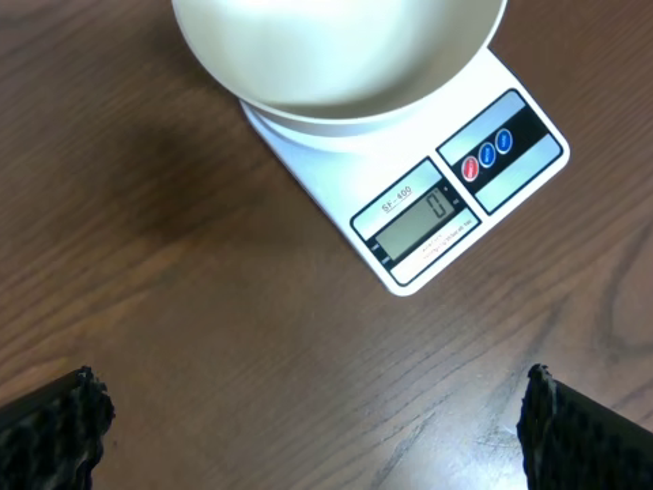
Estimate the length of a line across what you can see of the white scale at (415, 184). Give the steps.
Physical size ~ 15.3 cm
Edges: (320, 205), (496, 59)
Size in the image = sqrt((496 - 320)**2 + (205 - 59)**2) = 229 px
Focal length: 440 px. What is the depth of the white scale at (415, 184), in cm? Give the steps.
Distance from the camera = focal length * physical size / size in the image = 440 * 15.3 / 229 = 29.4 cm
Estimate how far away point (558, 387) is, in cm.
8.8
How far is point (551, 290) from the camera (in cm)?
29.1
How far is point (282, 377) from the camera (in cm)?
29.2
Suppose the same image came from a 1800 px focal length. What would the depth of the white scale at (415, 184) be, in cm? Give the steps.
Distance from the camera = focal length * physical size / size in the image = 1800 * 15.3 / 229 = 120.3 cm
